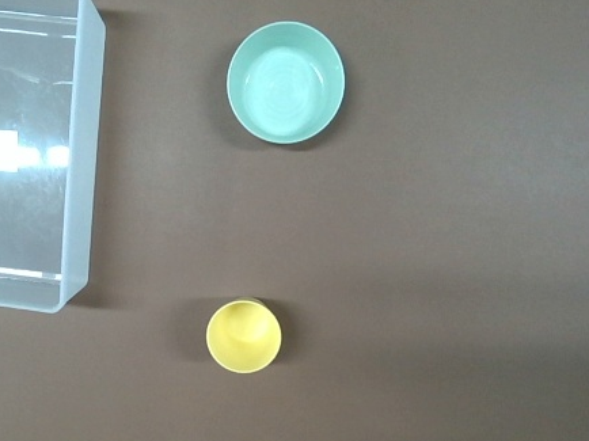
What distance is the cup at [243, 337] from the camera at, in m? approximately 0.612 m
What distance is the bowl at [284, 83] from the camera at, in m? approximately 0.575 m
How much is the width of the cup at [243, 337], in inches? approximately 3.4 in
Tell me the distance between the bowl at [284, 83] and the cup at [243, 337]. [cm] approximately 28.7 cm
